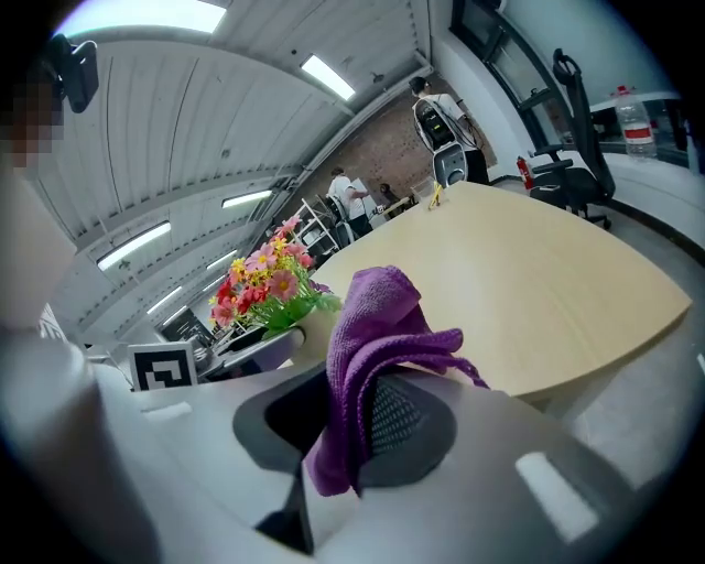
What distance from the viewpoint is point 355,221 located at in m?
2.233

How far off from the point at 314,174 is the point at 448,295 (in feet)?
15.544

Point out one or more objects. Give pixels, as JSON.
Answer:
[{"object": "cloth", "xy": [380, 354]}, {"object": "flower pot", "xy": [311, 332]}]

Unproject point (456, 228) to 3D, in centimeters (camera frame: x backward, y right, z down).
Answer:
(-34.3, 25.1, -12.0)

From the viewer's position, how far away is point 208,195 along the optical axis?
7.162 ft

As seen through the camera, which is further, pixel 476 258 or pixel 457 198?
pixel 457 198

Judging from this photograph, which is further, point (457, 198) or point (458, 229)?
point (457, 198)

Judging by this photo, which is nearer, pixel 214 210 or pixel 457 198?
pixel 457 198

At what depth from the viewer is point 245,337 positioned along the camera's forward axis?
0.721 feet

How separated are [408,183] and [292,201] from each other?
331.0cm

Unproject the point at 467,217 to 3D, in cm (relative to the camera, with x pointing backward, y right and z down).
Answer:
(-34.7, 29.1, -15.3)

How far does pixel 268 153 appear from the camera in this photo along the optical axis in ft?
8.524

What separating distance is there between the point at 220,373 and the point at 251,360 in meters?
0.033

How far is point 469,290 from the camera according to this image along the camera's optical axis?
0.617 ft

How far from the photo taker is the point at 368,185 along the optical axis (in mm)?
3503

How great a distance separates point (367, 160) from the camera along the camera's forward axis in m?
3.215

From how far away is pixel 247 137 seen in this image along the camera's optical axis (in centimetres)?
183.7

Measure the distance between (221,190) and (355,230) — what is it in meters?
2.535
